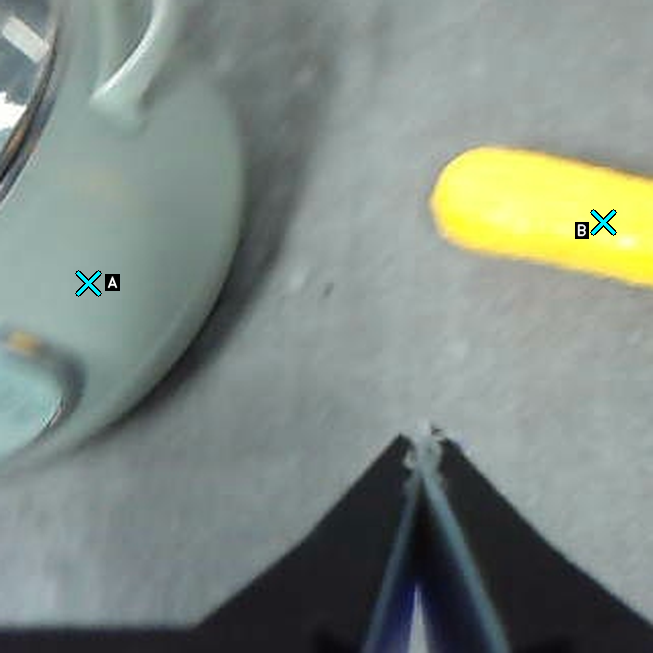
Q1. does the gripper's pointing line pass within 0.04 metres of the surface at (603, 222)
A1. No.

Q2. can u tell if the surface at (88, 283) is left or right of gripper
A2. left

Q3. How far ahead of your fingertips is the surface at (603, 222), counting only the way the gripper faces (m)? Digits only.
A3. 0.206

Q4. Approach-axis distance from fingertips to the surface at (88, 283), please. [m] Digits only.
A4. 0.223

